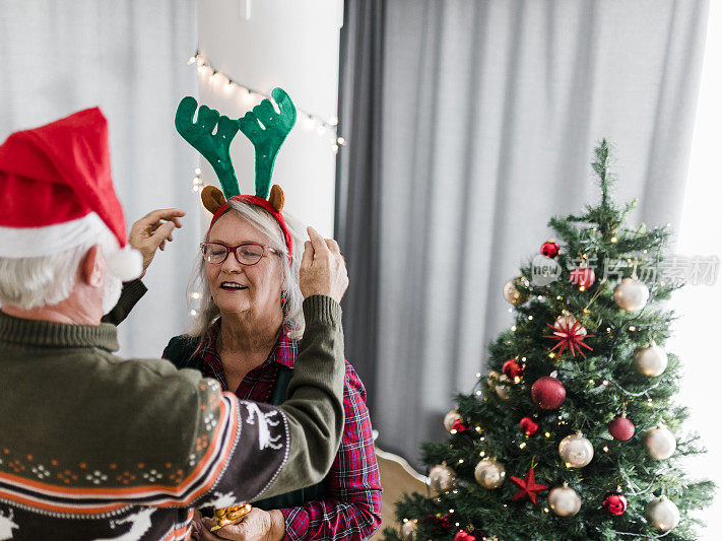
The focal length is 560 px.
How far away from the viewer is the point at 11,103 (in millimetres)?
2515

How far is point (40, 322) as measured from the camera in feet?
2.36

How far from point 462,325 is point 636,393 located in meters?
1.26

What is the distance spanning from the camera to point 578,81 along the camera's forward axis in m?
2.30

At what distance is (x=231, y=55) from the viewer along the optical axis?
6.99 feet

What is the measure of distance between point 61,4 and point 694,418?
3177mm

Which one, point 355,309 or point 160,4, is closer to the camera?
point 160,4

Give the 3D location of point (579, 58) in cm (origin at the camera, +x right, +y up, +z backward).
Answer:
(89, 86, -229)

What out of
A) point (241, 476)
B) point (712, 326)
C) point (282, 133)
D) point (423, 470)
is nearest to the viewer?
point (241, 476)

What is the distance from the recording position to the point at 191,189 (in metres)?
3.04

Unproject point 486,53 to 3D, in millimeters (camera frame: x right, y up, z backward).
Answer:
(566, 978, -2527)

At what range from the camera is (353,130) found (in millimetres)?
3146

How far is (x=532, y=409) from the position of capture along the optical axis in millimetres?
1643

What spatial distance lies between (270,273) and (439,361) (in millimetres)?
1709

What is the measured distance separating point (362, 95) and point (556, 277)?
1.82 m

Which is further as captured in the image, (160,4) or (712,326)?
(160,4)

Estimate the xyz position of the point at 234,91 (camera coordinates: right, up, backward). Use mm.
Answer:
(-485, 682, -2124)

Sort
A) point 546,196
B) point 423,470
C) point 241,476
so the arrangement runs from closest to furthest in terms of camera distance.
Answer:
point 241,476 < point 546,196 < point 423,470

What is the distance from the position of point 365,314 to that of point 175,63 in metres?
1.70

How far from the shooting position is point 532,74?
95.4 inches

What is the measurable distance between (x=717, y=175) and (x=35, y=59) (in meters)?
2.87

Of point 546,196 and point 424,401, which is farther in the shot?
point 424,401

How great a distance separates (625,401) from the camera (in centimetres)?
153
